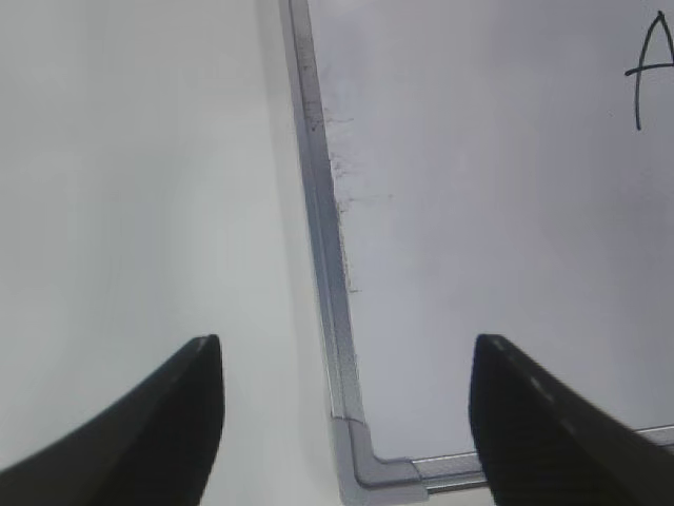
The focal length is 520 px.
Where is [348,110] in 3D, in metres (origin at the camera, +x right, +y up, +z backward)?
(0.006, 0.075, -0.308)

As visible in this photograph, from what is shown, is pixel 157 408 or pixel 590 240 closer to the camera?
pixel 157 408

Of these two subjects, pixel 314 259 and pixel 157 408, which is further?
pixel 314 259

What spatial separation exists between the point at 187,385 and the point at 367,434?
0.211m

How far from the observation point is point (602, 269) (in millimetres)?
298

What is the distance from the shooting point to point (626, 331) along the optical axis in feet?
0.964

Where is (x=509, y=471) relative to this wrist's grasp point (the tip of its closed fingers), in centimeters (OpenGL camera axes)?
(3.0, -1.2, 2.3)

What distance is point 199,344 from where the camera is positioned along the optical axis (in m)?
0.110

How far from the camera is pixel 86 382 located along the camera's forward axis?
0.296 metres

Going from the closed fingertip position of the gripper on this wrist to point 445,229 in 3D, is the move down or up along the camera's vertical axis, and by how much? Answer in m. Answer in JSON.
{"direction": "up", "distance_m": 0.035}

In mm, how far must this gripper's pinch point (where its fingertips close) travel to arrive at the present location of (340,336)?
175

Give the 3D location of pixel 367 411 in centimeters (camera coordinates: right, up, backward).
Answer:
(1.7, -9.8, -28.9)

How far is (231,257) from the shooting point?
0.992 feet

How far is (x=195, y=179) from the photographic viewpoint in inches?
12.10

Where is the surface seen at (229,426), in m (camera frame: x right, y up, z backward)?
(-0.061, -0.107, -0.293)

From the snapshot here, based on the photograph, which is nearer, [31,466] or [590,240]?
[31,466]

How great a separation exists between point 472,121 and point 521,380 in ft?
0.777

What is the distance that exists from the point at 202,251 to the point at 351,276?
0.088 m

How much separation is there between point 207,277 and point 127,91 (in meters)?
0.123

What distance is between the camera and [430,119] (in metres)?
0.307

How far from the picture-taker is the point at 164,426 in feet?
0.281

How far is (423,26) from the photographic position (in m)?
0.313

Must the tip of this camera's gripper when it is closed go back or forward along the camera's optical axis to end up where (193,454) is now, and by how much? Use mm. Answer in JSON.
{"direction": "back", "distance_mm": 21}

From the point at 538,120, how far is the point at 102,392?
296mm

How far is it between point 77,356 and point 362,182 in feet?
0.627
